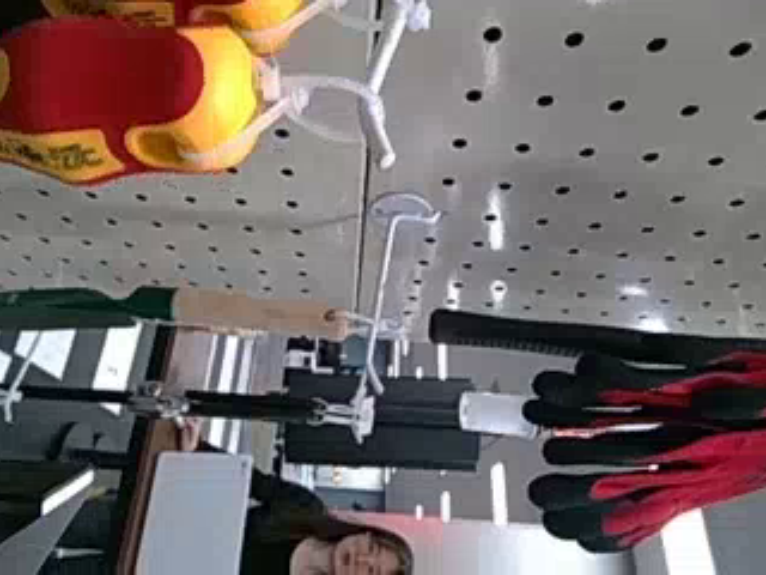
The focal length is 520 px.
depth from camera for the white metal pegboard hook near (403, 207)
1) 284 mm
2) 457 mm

1)

